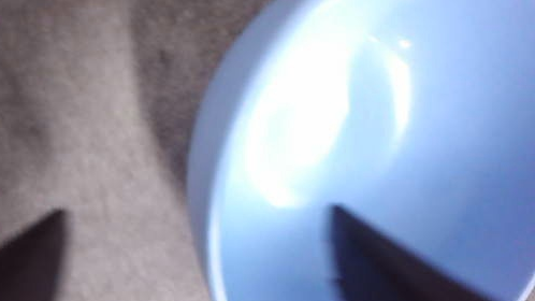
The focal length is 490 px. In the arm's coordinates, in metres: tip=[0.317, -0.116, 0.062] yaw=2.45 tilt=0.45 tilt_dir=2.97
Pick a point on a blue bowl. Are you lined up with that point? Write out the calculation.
Blue bowl: pixel (376, 91)
Where the gripper would land: (203, 219)
Gap right in the image ≈ 0.082 m
Gap up in the image ≈ 0.025 m
Image right, in the arm's axes = (cos(yaw), sin(yaw)) = (cos(2.45), sin(2.45)) = (-0.770, 0.638)
Image up, in the arm's axes = (-sin(yaw), cos(yaw)) = (-0.638, -0.770)
Move = gap right × image right + gap up × image up = 0.082 × (-0.770, 0.638) + 0.025 × (-0.638, -0.770) = (-0.079, 0.033) m
Goal = tip + move = (0.317, -0.116) + (-0.079, 0.033) = (0.238, -0.083) m
Distance to move = √((-0.079)² + 0.033²) = 0.086 m
Lined up (within 0.02 m)? 0.086 ≥ 0.02, so no
